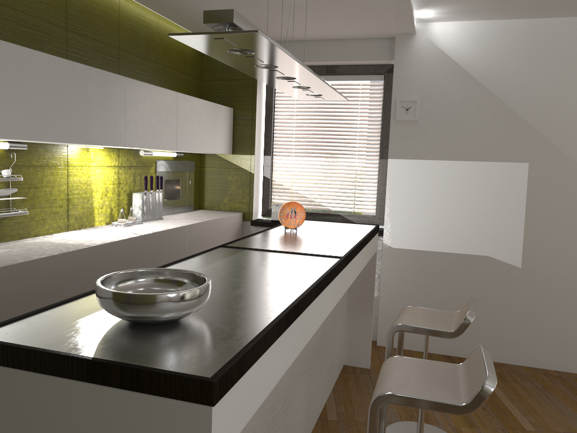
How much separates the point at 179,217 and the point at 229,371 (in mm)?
3183

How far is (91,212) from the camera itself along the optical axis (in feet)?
11.1

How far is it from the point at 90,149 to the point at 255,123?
174cm

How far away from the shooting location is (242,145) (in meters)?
4.73

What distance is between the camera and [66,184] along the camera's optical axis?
3.13 m

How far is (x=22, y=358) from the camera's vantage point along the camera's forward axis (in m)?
1.14

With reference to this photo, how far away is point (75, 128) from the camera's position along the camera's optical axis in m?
2.69

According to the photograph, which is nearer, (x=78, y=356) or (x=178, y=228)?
(x=78, y=356)

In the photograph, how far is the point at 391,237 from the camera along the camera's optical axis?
430cm

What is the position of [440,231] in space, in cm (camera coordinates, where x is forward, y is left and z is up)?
(418, -127, -12)

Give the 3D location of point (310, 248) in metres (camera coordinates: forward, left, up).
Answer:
(2.65, -0.11, -0.17)

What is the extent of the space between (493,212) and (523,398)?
4.64ft

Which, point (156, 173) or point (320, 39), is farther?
point (320, 39)

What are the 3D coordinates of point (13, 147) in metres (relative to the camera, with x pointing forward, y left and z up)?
(2.68, 1.47, 0.37)

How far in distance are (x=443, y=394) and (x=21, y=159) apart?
246 cm

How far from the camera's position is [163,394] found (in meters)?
1.04

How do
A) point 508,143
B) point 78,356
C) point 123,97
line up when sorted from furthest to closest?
point 508,143 > point 123,97 > point 78,356

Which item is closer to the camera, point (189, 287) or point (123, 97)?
point (189, 287)

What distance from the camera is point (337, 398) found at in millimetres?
3385

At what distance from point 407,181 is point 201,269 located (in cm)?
263

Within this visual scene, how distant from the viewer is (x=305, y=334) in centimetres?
175

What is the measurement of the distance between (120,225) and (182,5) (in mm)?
1634

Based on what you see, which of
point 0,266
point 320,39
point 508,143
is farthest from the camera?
point 320,39
